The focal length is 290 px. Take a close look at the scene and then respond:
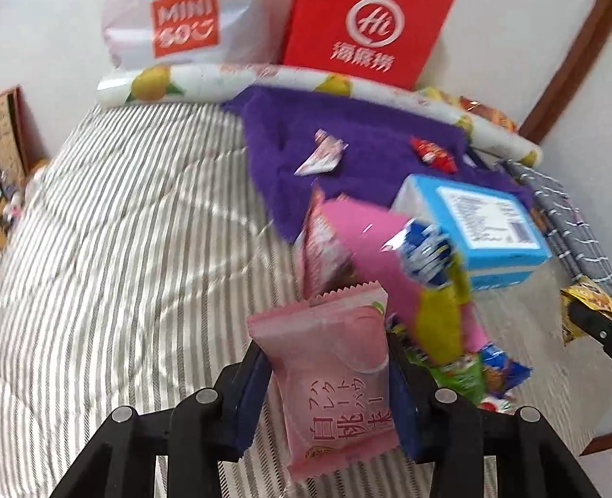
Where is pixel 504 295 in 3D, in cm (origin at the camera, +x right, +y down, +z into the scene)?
(20.0, 4.5, 24.6)

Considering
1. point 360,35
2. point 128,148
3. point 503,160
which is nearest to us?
point 128,148

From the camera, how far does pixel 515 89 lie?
20.78 inches

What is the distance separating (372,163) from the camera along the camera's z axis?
1.066ft

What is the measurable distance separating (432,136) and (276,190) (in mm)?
330

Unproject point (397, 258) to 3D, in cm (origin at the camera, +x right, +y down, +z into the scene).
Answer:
(4.2, 0.4, 13.2)

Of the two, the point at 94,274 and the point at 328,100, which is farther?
the point at 328,100

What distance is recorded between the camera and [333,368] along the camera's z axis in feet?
0.327

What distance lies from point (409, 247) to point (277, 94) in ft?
1.006

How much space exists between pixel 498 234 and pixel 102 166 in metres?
0.381

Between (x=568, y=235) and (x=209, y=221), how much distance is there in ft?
1.583

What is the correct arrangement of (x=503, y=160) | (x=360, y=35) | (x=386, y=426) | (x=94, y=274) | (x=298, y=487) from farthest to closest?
1. (x=503, y=160)
2. (x=360, y=35)
3. (x=94, y=274)
4. (x=298, y=487)
5. (x=386, y=426)

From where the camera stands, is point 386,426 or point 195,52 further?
point 195,52

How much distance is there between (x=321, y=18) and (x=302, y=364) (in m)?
0.430

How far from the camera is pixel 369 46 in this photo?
1.187ft

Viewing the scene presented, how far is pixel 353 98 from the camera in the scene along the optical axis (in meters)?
0.375

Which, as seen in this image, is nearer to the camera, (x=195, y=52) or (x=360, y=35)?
(x=195, y=52)

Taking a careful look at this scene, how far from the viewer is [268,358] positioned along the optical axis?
0.104 metres

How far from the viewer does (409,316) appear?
0.133 meters

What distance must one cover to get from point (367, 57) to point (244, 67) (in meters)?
0.191

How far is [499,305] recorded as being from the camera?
23.6cm

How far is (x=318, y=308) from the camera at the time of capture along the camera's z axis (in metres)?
0.104

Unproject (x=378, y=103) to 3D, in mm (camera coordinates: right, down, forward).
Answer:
(103, -216, 386)
